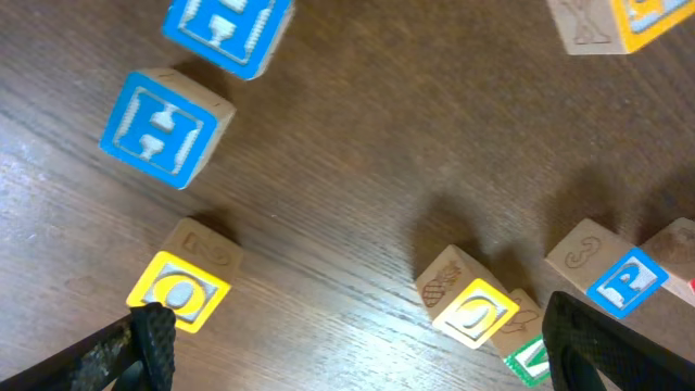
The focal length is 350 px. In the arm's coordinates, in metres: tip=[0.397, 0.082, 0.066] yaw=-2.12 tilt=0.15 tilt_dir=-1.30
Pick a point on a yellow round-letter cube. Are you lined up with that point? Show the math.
Yellow round-letter cube: pixel (178, 292)
Going straight down, the gripper lands at: (329, 213)
Gap right in the picture ≈ -0.062 m
Gap up in the picture ≈ -0.019 m
Picture right, in the arm's axes = (cos(yaw), sin(yaw)) = (cos(-2.12), sin(-2.12)) = (-0.522, -0.853)
Picture up, in the arm's axes = (-sin(yaw), cos(yaw)) = (0.853, -0.522)
Move = gap right × picture right + gap up × picture up = -0.062 × (-0.522, -0.853) + (-0.019) × (0.853, -0.522) = (0.016, 0.063) m
Target = tip + move = (0.397, 0.082) + (0.016, 0.063) = (0.413, 0.145) m
Distance to move = √(0.016² + 0.063²) = 0.065 m
Lined up (within 0.02 m)? 0.065 ≥ 0.02, so no
